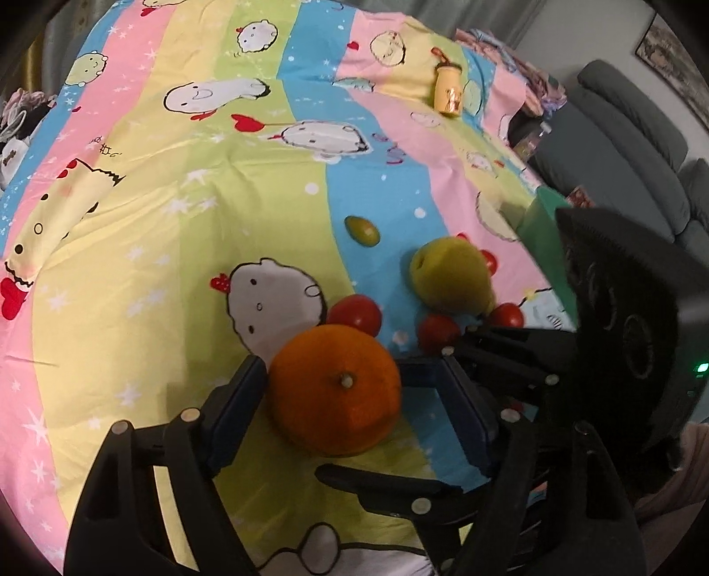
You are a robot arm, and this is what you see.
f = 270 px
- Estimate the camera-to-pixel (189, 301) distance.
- Approximately 4.7 inches
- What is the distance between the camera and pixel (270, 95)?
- Approximately 12.1 inches
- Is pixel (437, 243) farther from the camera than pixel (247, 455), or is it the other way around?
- Pixel (437, 243)
